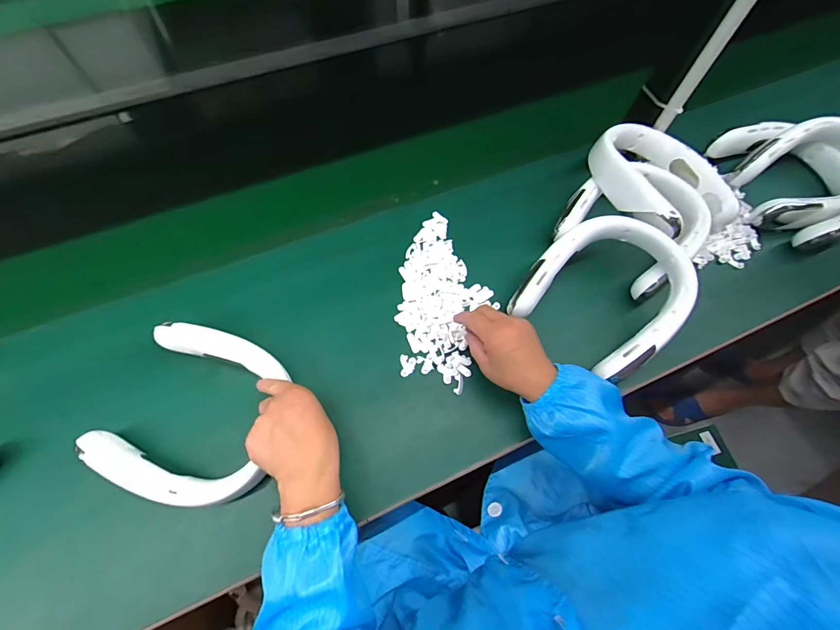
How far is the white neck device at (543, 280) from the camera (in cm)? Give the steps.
Opposite edges: (548, 248), (675, 336)
Real span ≈ 19.9 cm
Span in the image = √((675 - 548)² + (336 - 248)²) = 155 px
Focal length ≈ 390 px
Depth = focal length × real span / span in the image = 390 × 19.9 / 155 = 50.1 cm
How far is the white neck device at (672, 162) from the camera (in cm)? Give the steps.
Opposite edges: (604, 131), (738, 213)
Real span ≈ 23.2 cm
Span in the image = √((738 - 604)² + (213 - 131)²) = 157 px
Depth = focal length × real span / span in the image = 390 × 23.2 / 157 = 57.6 cm
